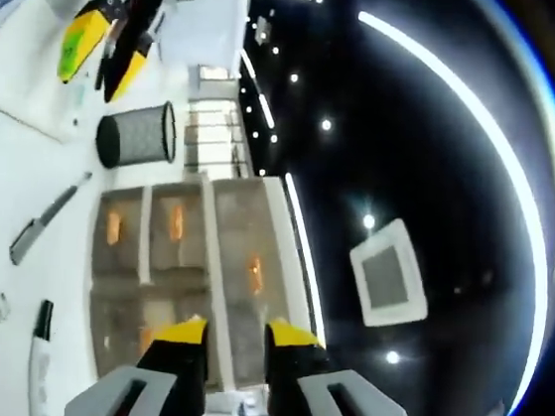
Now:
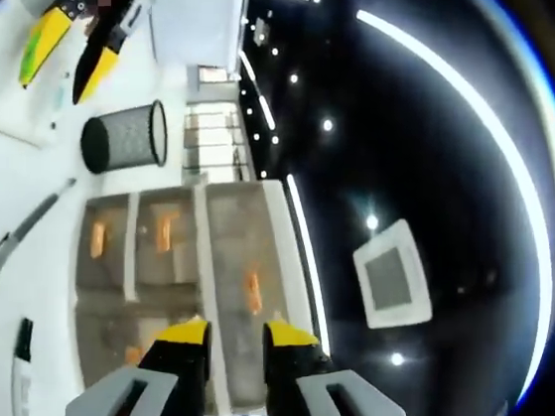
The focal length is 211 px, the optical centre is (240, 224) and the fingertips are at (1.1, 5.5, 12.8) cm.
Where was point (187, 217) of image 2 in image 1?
[193, 211]
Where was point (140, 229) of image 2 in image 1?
[153, 220]
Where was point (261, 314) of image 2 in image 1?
[263, 304]
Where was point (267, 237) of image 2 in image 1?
[268, 232]
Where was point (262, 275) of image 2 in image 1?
[264, 269]
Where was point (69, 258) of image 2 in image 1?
[86, 245]
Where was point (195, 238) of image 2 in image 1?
[203, 230]
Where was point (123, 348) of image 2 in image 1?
[135, 330]
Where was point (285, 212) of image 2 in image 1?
[284, 209]
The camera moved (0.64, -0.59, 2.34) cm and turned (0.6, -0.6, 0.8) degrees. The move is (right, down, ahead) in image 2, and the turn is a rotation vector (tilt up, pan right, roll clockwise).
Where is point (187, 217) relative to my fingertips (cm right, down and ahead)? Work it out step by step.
In image 1: (193, 211)
Lens distortion: too large to triangulate
Estimated depth ≈ 19.5 cm
Right of the camera ≈ -5.1 cm
Down from the camera ≈ -0.7 cm
Offset = (right, down, depth) − fingertips = (-5.1, -0.7, 19.5) − (1.1, 5.5, 12.8) = (-6.2, -6.2, 6.7) cm
If I closed now, would that point be between the fingertips? no
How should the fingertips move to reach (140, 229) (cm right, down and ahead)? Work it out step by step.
In image 1: (153, 220)
Lens distortion: too large to triangulate
Estimated depth ≈ 18.5 cm
Right of the camera ≈ -9.6 cm
Down from the camera ≈ 0.5 cm
Offset = (right, down, depth) − fingertips = (-9.6, 0.5, 18.5) − (1.1, 5.5, 12.8) = (-10.7, -5.0, 5.7) cm
If I closed now, would that point be between the fingertips? no
